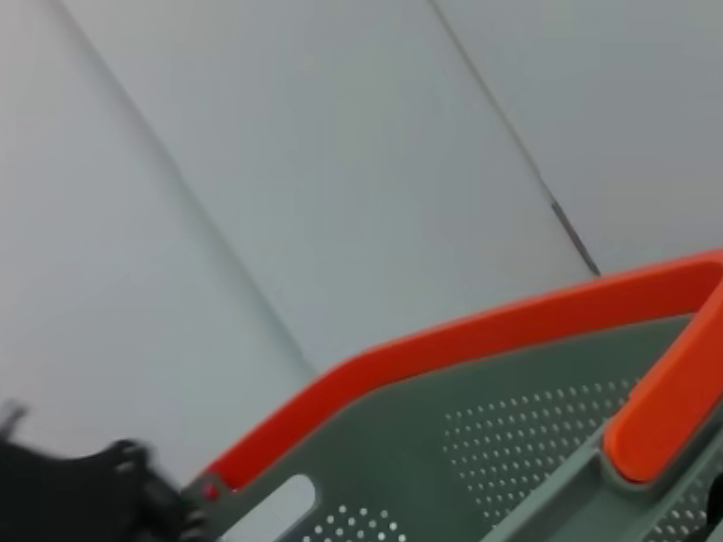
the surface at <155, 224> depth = 91.8 cm.
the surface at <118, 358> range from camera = 89.8 cm.
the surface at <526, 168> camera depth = 61.3 cm.
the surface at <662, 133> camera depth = 52.7 cm.
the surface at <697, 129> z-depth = 51.0 cm.
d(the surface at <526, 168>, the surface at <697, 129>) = 12.1 cm.
